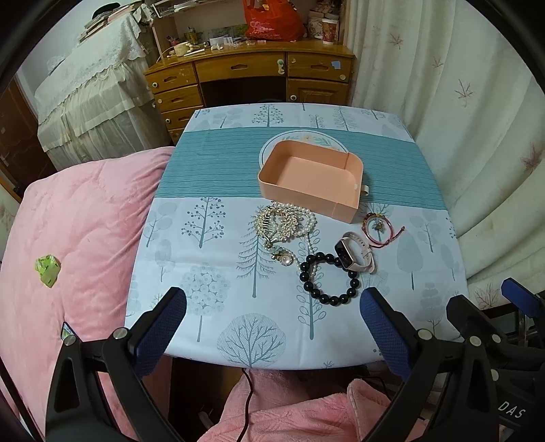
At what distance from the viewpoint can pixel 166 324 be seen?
3.30 inches

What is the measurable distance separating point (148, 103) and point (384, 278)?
1539 millimetres

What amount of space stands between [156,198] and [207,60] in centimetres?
91.6

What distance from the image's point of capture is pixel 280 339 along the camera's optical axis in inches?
10.79

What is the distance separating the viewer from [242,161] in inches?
17.16

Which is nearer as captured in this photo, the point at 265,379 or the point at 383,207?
the point at 265,379

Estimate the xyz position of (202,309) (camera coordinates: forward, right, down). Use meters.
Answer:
(0.299, -0.108, 0.124)

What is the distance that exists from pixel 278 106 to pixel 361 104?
0.509m

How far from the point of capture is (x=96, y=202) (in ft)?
1.910

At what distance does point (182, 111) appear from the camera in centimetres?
108.7

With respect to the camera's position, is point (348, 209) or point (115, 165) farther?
point (115, 165)

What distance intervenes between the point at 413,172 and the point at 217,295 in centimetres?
49.6

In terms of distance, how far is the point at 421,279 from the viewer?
29.5cm

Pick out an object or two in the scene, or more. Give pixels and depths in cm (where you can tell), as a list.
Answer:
- pink quilt (68, 238)
- black bead bracelet (327, 282)
- tree-print cloth (204, 238): 35.6 cm
- red cord bracelet (378, 230)
- empty pink box (308, 182): 39.6 cm
- pink smart band (354, 252)

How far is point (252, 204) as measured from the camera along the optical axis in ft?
1.253

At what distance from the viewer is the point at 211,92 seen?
1038 millimetres

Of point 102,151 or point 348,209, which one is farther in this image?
point 102,151

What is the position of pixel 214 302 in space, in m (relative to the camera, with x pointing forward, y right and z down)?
(0.304, -0.088, 0.111)
